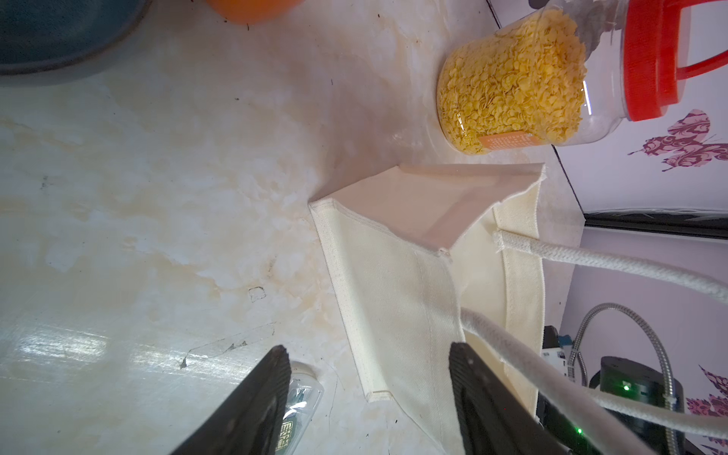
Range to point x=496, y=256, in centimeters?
20.8 cm or so.
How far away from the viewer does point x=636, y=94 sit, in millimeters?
I'd say 206 mm.
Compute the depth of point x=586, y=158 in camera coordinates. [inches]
That's 24.6 in.
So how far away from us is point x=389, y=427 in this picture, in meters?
0.326 m.
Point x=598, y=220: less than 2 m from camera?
Yep
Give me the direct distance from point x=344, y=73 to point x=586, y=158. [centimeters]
Roughly 67.5 cm in a straight line.
